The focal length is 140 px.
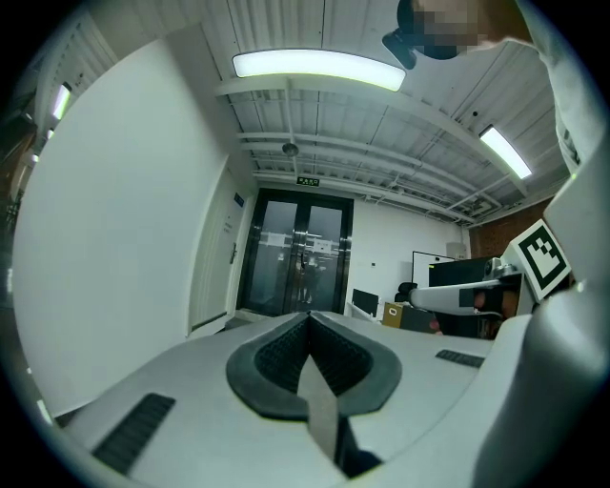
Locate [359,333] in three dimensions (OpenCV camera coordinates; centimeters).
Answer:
(2.8, 4.7, 6.6)

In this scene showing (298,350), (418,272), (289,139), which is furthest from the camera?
(418,272)

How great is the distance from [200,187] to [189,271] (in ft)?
2.71

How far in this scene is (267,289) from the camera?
243.4 cm

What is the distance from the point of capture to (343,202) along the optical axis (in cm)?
264.8

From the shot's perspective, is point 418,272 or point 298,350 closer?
point 298,350

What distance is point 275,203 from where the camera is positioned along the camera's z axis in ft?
8.93

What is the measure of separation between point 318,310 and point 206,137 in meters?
2.80

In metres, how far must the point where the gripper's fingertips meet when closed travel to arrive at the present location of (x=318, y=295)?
2.45

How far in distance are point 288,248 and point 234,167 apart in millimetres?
1542

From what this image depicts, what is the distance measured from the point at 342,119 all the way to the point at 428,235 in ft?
8.91

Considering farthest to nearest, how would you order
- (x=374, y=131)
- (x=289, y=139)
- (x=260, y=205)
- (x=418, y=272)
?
(x=260, y=205)
(x=418, y=272)
(x=289, y=139)
(x=374, y=131)

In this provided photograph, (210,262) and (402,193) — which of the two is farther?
(402,193)

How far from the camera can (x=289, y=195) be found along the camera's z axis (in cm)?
271.9

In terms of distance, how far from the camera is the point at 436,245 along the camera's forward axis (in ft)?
7.96

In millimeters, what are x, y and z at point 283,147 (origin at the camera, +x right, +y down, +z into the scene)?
(-250, -1082, 1432)

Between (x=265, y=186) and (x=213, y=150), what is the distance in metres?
1.47

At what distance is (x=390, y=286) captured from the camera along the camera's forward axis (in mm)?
2304

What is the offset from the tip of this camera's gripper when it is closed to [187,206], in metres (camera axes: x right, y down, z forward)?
(-1.063, -0.386, 0.942)

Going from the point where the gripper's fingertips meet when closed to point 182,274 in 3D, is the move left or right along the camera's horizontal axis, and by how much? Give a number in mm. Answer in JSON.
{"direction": "left", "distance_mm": 1153}

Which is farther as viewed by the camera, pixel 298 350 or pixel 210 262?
pixel 210 262

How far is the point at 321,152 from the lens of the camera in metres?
1.66

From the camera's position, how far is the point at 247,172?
2.04m

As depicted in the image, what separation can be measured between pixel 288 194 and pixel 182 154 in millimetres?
1989

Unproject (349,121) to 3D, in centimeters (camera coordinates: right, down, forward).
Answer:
(49.5, -139.6, 131.9)

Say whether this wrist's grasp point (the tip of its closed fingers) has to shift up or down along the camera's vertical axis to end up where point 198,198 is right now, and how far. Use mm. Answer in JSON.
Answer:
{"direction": "up", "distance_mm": 488}

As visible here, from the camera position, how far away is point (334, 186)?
2.34 metres
